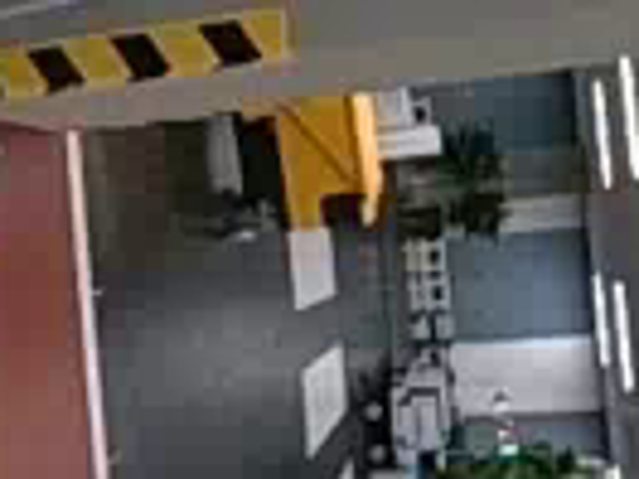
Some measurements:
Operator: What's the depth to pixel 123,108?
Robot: Depth: 257 cm.
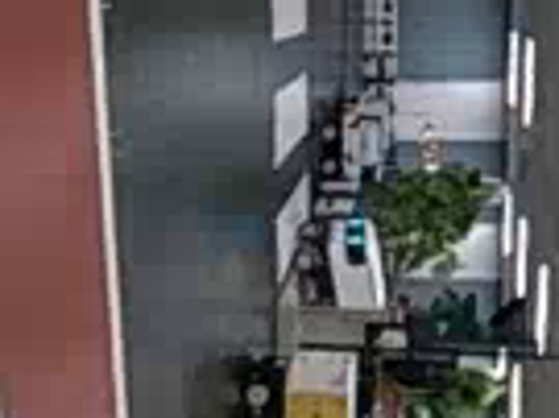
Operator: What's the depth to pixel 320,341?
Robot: Depth: 700 cm.
